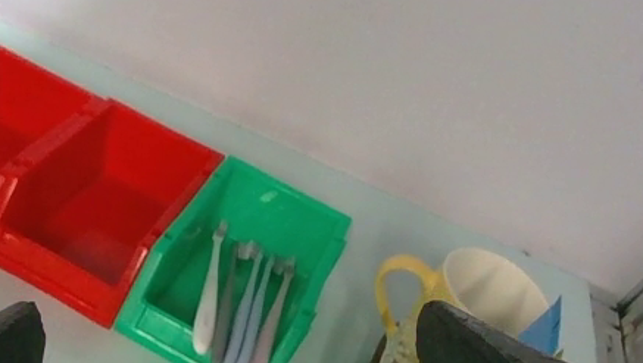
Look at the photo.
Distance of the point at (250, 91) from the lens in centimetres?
73.5 cm
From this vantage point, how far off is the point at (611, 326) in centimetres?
73.4 cm
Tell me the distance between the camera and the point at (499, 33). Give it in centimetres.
64.6 cm
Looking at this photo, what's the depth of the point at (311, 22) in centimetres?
67.9 cm
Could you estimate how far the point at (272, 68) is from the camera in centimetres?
71.5 cm
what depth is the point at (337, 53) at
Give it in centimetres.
69.0 cm
